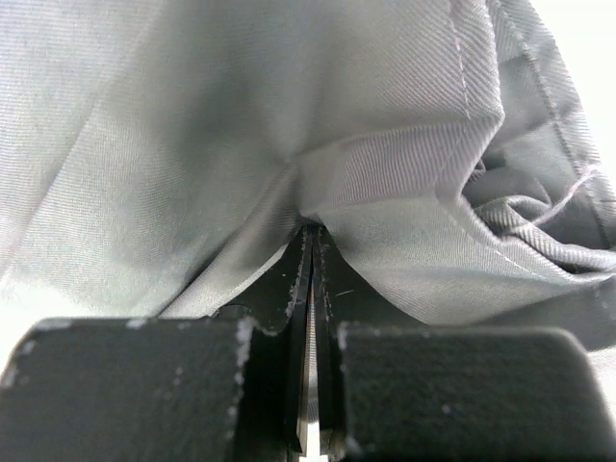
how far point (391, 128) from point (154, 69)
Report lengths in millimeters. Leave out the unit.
75
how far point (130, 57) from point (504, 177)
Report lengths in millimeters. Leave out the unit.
127
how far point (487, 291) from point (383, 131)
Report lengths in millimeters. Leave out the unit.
69
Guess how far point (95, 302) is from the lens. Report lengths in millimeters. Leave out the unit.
149
